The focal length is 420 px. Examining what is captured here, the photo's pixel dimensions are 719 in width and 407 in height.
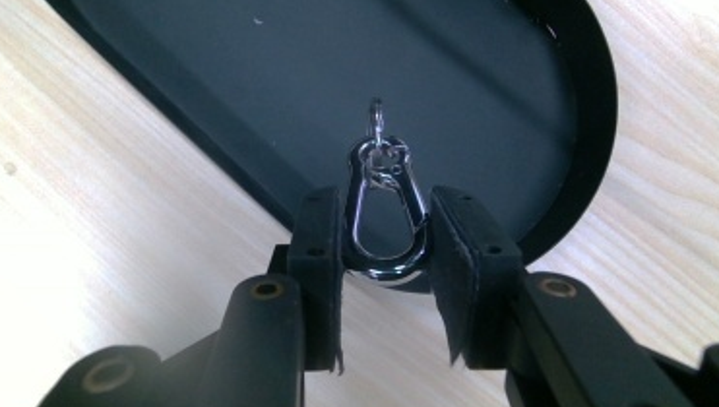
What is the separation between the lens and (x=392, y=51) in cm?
20.1

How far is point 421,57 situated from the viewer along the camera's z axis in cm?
20.1

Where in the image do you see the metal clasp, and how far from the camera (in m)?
(382, 212), 0.203 m

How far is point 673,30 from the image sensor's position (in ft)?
0.674

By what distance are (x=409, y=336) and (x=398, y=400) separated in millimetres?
31

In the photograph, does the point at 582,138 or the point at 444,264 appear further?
the point at 582,138

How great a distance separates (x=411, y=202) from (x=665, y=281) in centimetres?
16.8

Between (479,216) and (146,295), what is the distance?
6.87 inches

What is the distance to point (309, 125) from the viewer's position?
0.658 ft

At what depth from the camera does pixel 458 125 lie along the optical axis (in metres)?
0.203

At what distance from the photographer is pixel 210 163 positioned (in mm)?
200

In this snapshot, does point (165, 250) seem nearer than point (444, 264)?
No

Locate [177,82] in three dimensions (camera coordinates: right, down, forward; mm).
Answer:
(-87, -58, 199)

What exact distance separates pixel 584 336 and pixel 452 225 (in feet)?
0.112

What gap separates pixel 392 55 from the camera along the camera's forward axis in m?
0.201

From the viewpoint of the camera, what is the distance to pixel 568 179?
0.657ft

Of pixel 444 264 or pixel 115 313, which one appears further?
pixel 115 313

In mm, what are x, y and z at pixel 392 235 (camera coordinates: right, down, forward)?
(16, 15, 203)
